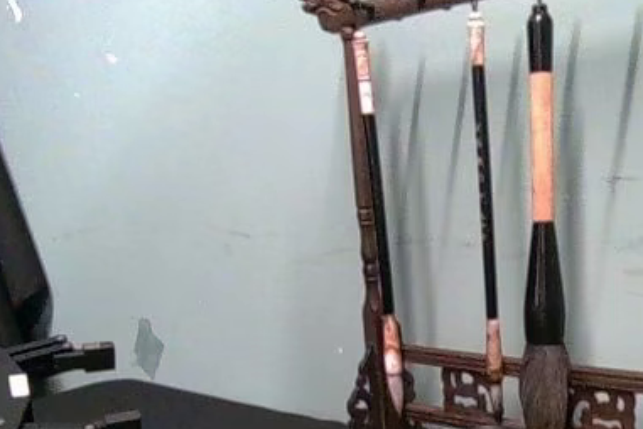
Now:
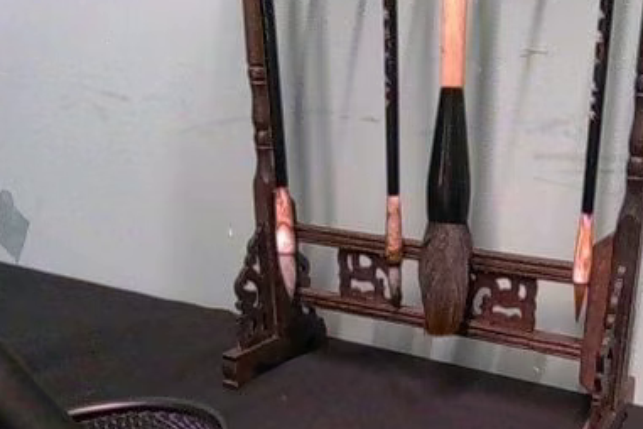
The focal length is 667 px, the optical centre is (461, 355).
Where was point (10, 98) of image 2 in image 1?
[152, 241]
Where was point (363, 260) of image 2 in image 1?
[465, 378]
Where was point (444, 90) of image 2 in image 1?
[536, 224]
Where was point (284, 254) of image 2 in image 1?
[392, 374]
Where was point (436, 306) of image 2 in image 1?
[537, 422]
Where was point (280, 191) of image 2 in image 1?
[388, 318]
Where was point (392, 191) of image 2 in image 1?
[491, 315]
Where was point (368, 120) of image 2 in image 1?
[465, 246]
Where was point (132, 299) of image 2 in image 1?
[252, 414]
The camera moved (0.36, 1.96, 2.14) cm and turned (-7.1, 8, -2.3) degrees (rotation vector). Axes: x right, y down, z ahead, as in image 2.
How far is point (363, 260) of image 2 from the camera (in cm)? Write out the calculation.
In image 1: (465, 378)
Lens distortion: small
Corrected for the turn = (465, 378) rotated by (7.1, -8, 2.3) degrees = (372, 293)
Shift in y = 293 - 260 = 33 px
Pixels from centre = 293 - 355 = -62 px
Depth = (focal length * move down - pixels from centre * move ahead) / shift = (667 * 1.96 - (-62) * 2.14) / 33 = (1307.32 - (-132.68)) / 33 = 1440 / 33 = 43.6 cm
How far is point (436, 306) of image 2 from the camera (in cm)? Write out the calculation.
In image 1: (537, 422)
Lens distortion: small
Corrected for the turn = (537, 422) rotated by (7.1, -8, 2.3) degrees = (442, 340)
Shift in y = 340 - 306 = 34 px
Pixels from centre = 340 - 355 = -15 px
Depth = (focal length * move down - pixels from centre * move ahead) / shift = (667 * 1.96 - (-15) * 2.14) / 34 = (1307.32 - (-32.1)) / 34 = 1339.42 / 34 = 39.4 cm
